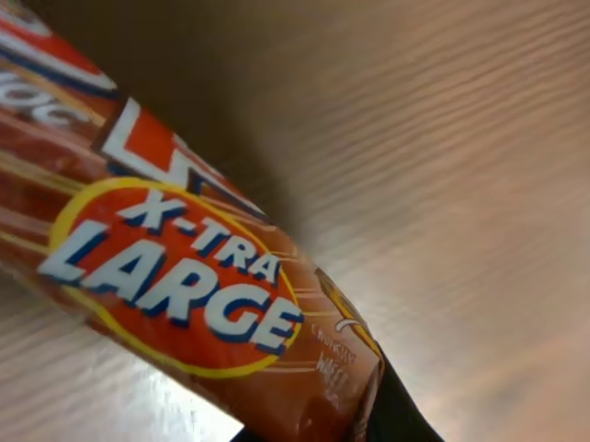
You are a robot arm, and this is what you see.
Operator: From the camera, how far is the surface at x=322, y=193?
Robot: Close to 111 millimetres.
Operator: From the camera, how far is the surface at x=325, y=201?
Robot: Close to 112 millimetres.
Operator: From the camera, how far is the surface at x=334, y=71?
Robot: Close to 105 millimetres.
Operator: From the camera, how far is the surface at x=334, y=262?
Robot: Close to 117 millimetres.
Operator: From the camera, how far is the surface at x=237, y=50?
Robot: Close to 99 millimetres.
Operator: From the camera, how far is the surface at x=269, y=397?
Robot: Close to 63 millimetres.
